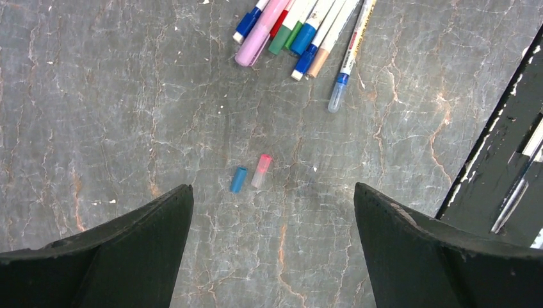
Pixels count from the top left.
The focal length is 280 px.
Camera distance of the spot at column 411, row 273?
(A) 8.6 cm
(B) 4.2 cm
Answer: A
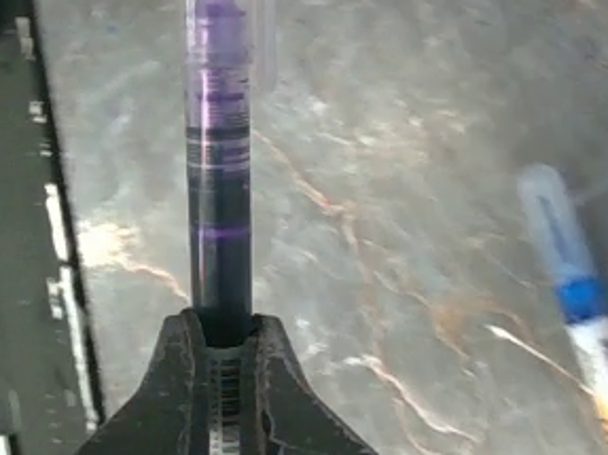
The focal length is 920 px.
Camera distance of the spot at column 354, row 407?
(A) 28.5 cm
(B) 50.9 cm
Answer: A
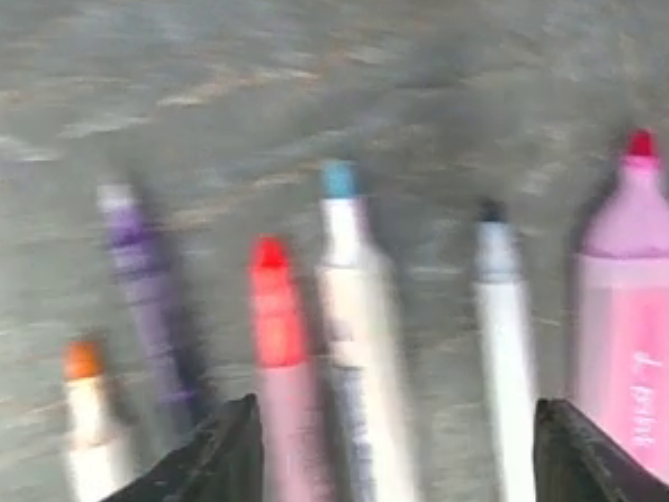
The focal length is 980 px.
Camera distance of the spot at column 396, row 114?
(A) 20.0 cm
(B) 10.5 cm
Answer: A
